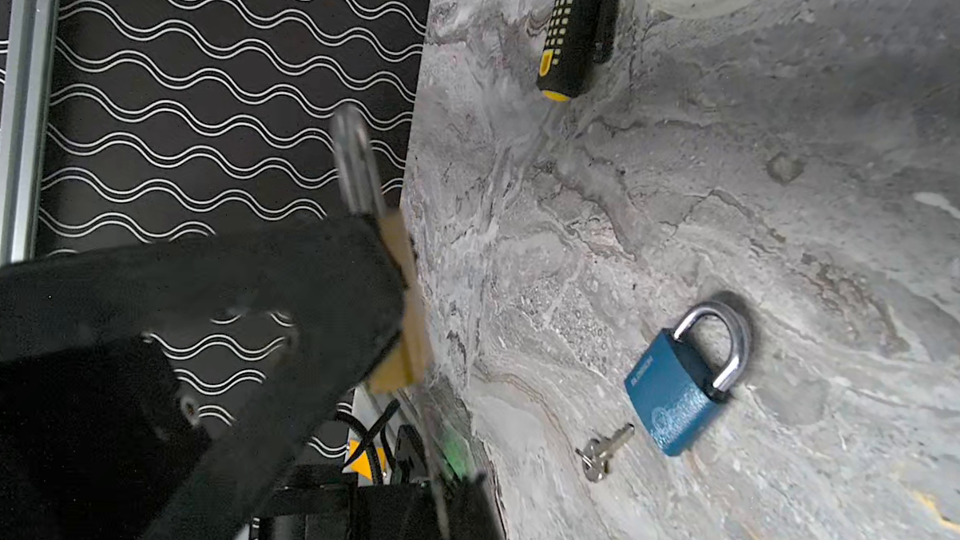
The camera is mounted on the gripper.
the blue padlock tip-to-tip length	62 mm
